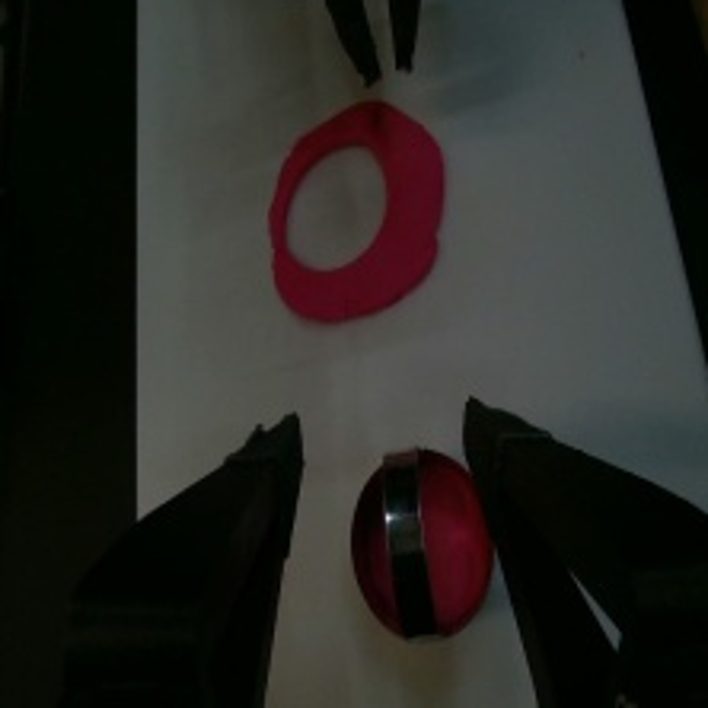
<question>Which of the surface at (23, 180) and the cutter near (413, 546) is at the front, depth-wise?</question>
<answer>the cutter near (413, 546)</answer>
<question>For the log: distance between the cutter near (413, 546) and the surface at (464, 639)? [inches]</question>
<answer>about 2.6 inches</answer>
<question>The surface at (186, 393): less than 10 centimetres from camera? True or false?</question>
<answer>false</answer>
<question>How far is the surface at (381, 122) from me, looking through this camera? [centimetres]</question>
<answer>about 25.6 centimetres</answer>
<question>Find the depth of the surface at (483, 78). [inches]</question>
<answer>about 9.7 inches</answer>
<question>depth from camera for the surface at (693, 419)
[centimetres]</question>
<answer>about 19.1 centimetres</answer>
